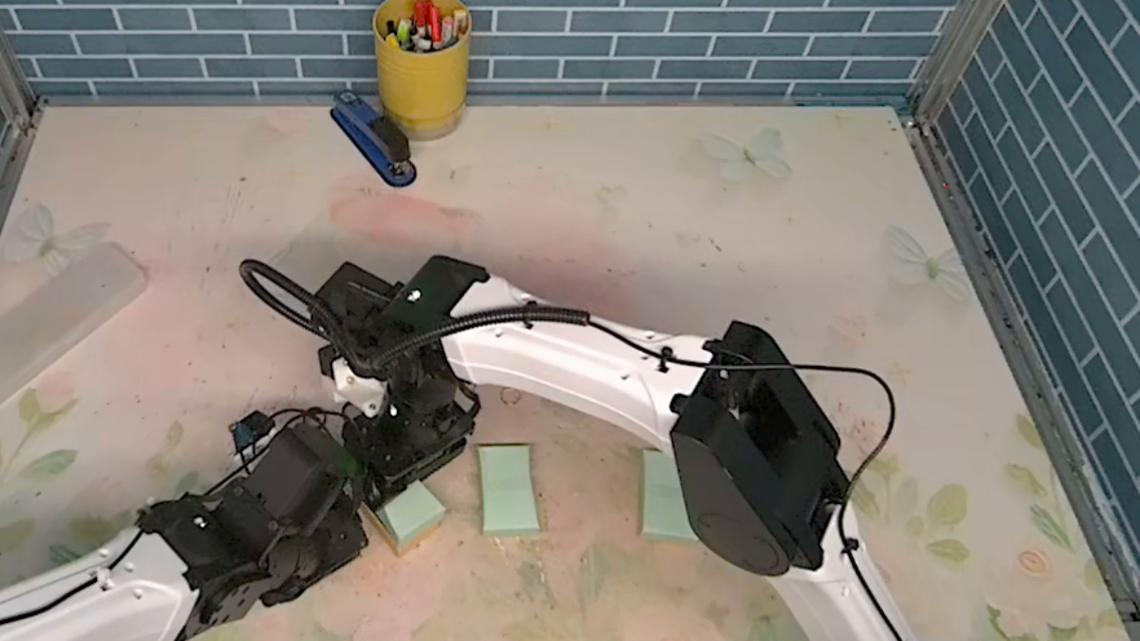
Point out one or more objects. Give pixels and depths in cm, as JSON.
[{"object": "middle green lid box", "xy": [508, 477], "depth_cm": 89.2}, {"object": "yellow pen cup", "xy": [427, 94], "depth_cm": 114.5}, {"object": "blue stapler", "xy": [371, 135], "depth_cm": 115.0}]
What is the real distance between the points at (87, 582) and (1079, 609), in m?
0.84
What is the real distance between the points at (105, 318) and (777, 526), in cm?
73.5
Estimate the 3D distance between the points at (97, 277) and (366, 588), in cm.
45.4
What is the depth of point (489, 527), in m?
0.86
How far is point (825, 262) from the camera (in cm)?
108.1
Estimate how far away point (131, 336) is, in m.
1.02
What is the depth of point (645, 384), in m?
0.56
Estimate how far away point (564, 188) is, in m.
1.16
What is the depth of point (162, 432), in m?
0.95
